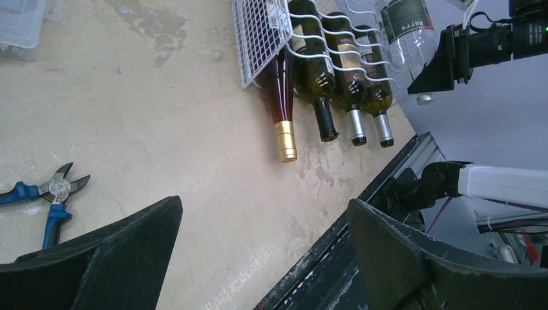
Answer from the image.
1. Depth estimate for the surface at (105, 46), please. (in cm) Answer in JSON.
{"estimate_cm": 37.9}
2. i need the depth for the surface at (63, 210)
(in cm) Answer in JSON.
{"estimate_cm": 28.0}
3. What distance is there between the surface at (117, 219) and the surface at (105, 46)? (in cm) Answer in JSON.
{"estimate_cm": 23.7}
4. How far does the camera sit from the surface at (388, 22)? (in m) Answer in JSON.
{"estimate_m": 0.548}
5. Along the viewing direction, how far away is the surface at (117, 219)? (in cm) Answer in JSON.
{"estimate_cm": 32.1}
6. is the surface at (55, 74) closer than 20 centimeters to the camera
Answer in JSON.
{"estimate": false}
